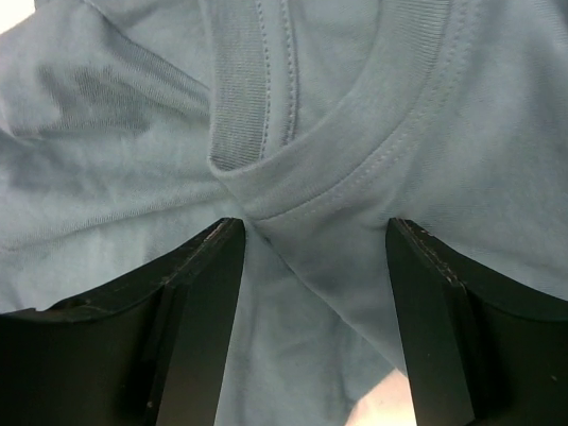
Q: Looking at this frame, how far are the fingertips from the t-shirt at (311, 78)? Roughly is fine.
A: Distance is 0.05 m.
